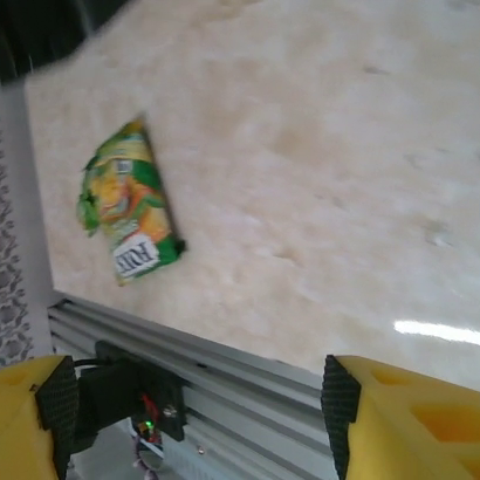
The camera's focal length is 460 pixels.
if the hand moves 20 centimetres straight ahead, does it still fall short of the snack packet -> yes
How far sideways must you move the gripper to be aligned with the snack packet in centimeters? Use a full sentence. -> Seen from the wrist camera, the snack packet is offset from the fingertips by 6.5 centimetres to the left.
